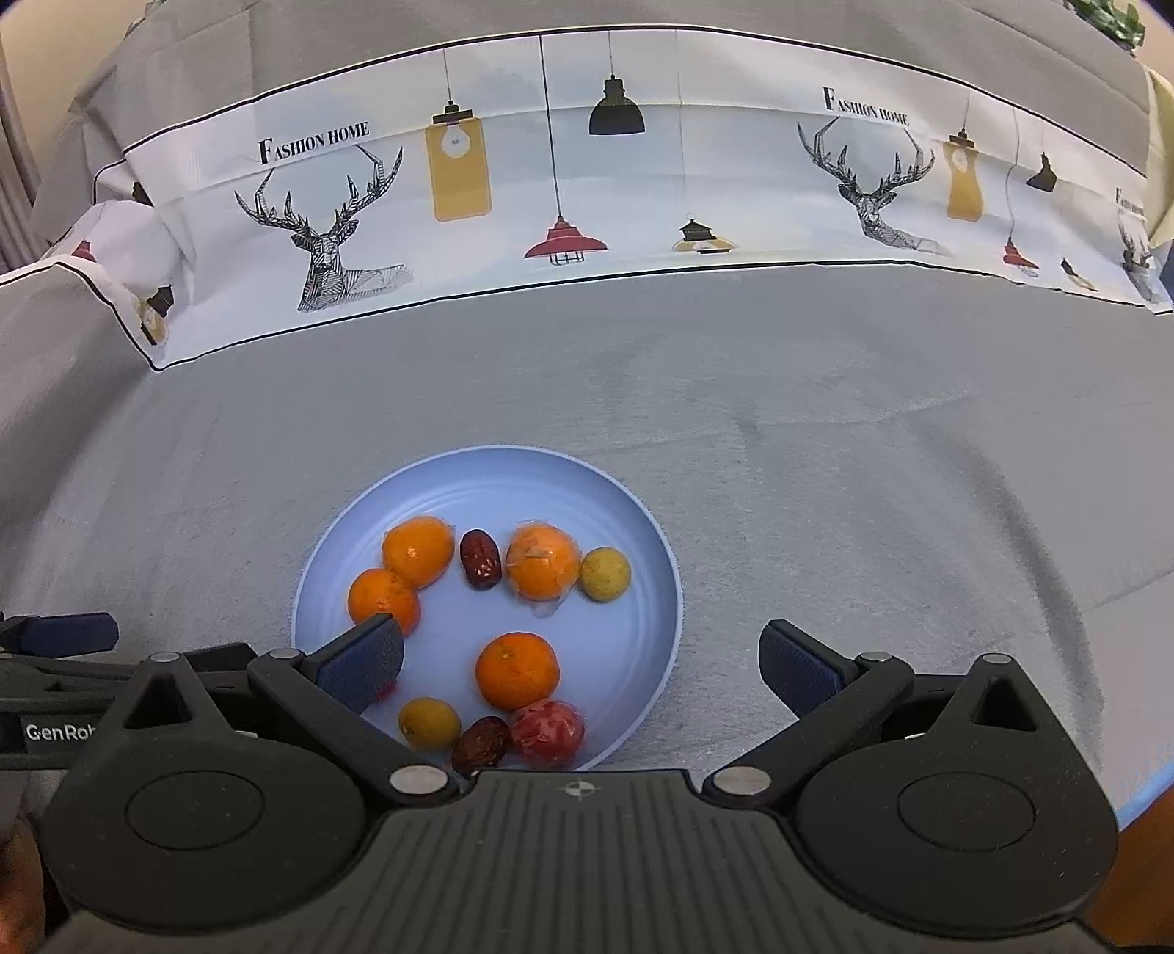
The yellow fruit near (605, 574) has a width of 0.025 m.
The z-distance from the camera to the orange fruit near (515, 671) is 0.225 m.
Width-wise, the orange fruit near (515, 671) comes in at 0.037 m.
